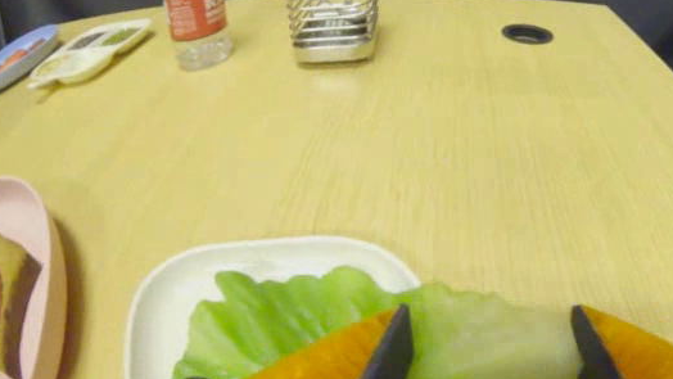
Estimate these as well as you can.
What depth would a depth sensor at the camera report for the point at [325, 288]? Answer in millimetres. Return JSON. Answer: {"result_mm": 178}
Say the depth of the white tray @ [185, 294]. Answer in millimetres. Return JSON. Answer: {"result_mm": 198}
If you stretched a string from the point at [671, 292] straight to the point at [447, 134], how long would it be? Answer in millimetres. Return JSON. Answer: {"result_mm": 185}
